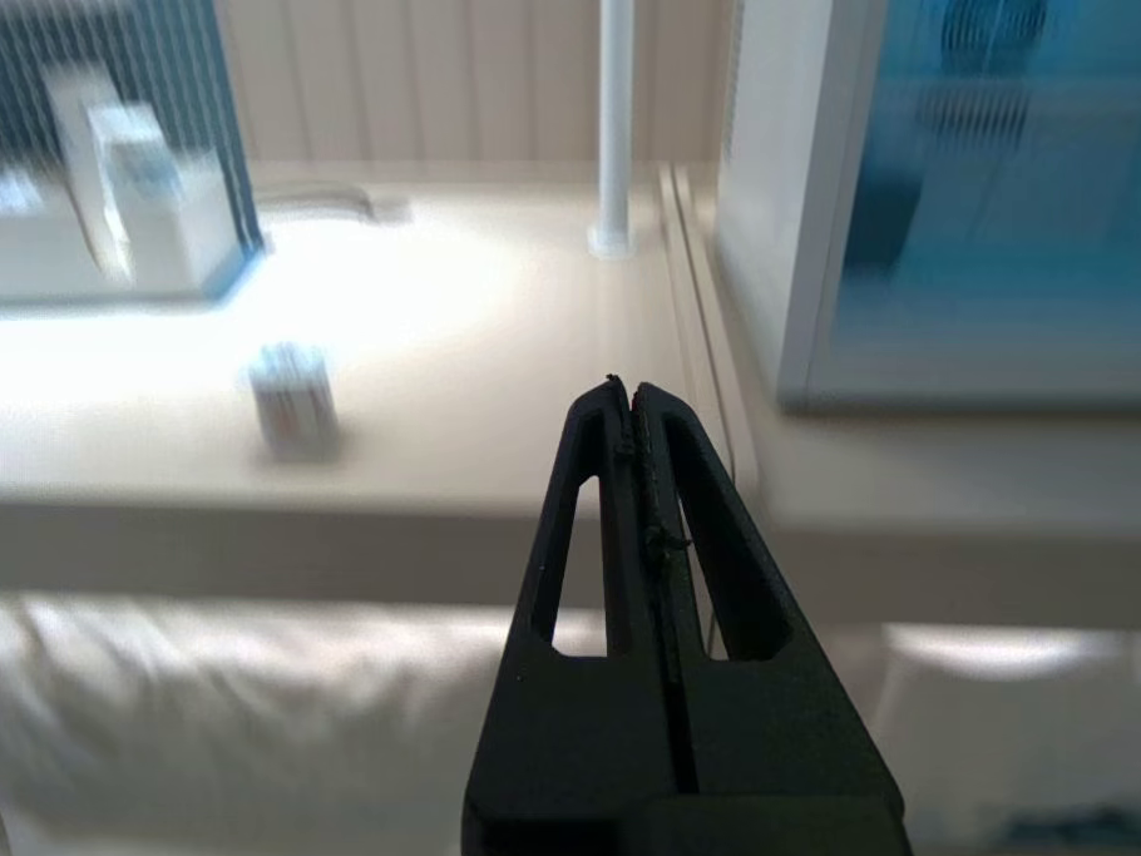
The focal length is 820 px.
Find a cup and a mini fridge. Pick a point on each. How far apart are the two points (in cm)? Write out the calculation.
Cup: at (295, 399), depth ≈ 53.5 cm
Mini fridge: at (759, 189), depth ≈ 62.1 cm
Offset across the image ≈ 36.6 cm
Depth offset = 62.1 − 53.5 = 8.6 cm
Distance = √(offset across the image² + depth offset²) = √(36.6² + 8.6²) = 37.6 cm
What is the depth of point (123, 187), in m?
0.717
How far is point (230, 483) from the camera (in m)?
0.524
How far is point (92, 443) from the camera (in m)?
0.567
